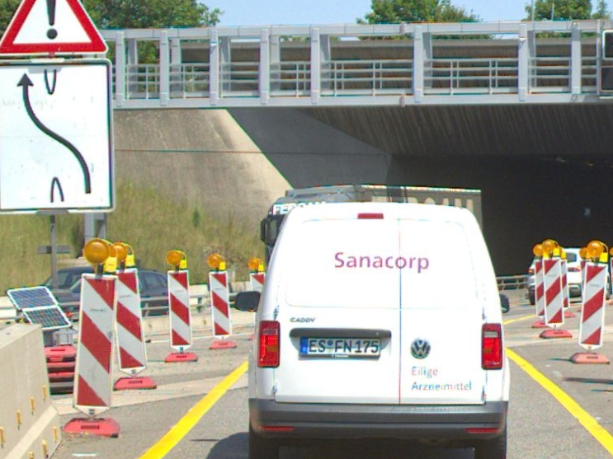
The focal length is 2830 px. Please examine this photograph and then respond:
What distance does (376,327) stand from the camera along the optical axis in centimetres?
1796

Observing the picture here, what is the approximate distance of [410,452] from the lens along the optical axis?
18.8 m

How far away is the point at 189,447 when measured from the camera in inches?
840

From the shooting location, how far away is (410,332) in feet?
58.8

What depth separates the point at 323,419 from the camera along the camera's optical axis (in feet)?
58.6

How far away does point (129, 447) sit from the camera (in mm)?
21288

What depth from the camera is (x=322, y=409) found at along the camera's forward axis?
58.9ft

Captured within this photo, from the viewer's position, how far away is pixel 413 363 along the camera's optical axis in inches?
706

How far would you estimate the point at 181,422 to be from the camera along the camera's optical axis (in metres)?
24.1

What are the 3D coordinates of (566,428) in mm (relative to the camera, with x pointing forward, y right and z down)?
(23772, 2190, 1668)
